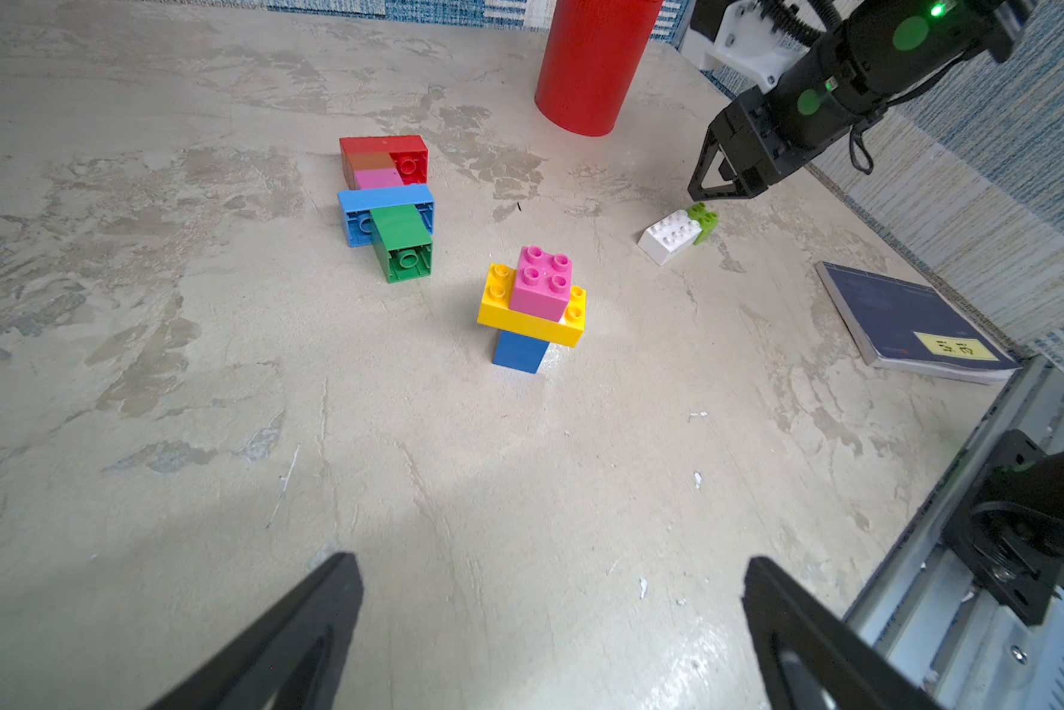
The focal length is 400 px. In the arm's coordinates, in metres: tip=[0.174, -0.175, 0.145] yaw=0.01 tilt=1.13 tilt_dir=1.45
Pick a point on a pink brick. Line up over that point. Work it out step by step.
Pink brick: pixel (539, 282)
Where the gripper would land: (483, 623)
Offset right in the picture ≈ 0.004 m
Offset up in the picture ≈ 0.145 m
Picture right, in the arm's axes = (cos(yaw), sin(yaw)) = (cos(0.01), sin(0.01)) = (1.000, 0.010)
Picture up, in the arm's axes = (-sin(yaw), cos(yaw)) = (-0.010, 1.000)
Move = offset right * picture right + offset up * picture up = 0.004 * (1.000, 0.010) + 0.145 * (-0.010, 1.000) = (0.003, 0.145) m
New position = tip + move = (0.174, -0.175) + (0.003, 0.145) = (0.177, -0.030) m
Distance to move = sqrt(0.003^2 + 0.145^2) = 0.145 m
Already lined up (within 0.02 m)? 0.145 >= 0.02, so no
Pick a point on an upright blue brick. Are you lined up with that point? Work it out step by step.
Upright blue brick: pixel (520, 354)
Where the gripper would land: (483, 623)
Offset right in the picture ≈ 0.005 m
Offset up in the picture ≈ 0.139 m
Picture right, in the arm's axes = (cos(yaw), sin(yaw)) = (cos(0.01), sin(0.01)) = (1.000, 0.010)
Picture up, in the arm's axes = (-sin(yaw), cos(yaw)) = (-0.010, 1.000)
Move = offset right * picture right + offset up * picture up = 0.005 * (1.000, 0.010) + 0.139 * (-0.010, 1.000) = (0.004, 0.139) m
New position = tip + move = (0.174, -0.175) + (0.004, 0.139) = (0.178, -0.036) m
Distance to move = sqrt(0.004^2 + 0.139^2) = 0.139 m
Lined up (within 0.02 m)? 0.139 >= 0.02, so no
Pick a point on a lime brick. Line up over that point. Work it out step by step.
Lime brick: pixel (702, 219)
Where the gripper would land: (483, 623)
Offset right in the picture ≈ 0.182 m
Offset up in the picture ≈ 0.328 m
Picture right, in the arm's axes = (cos(yaw), sin(yaw)) = (cos(0.01), sin(0.01)) = (1.000, 0.010)
Picture up, in the arm's axes = (-sin(yaw), cos(yaw)) = (-0.010, 1.000)
Move = offset right * picture right + offset up * picture up = 0.182 * (1.000, 0.010) + 0.328 * (-0.010, 1.000) = (0.179, 0.330) m
New position = tip + move = (0.174, -0.175) + (0.179, 0.330) = (0.353, 0.155) m
Distance to move = sqrt(0.179^2 + 0.330^2) = 0.375 m
Already lined up (within 0.02 m)? 0.375 >= 0.02, so no
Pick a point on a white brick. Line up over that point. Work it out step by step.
White brick: pixel (668, 236)
Where the gripper would land: (483, 623)
Offset right in the picture ≈ 0.137 m
Offset up in the picture ≈ 0.289 m
Picture right, in the arm's axes = (cos(yaw), sin(yaw)) = (cos(0.01), sin(0.01)) = (1.000, 0.010)
Picture up, in the arm's axes = (-sin(yaw), cos(yaw)) = (-0.010, 1.000)
Move = offset right * picture right + offset up * picture up = 0.137 * (1.000, 0.010) + 0.289 * (-0.010, 1.000) = (0.134, 0.290) m
New position = tip + move = (0.174, -0.175) + (0.134, 0.290) = (0.308, 0.115) m
Distance to move = sqrt(0.134^2 + 0.290^2) = 0.319 m
Already lined up (within 0.02 m)? 0.319 >= 0.02, so no
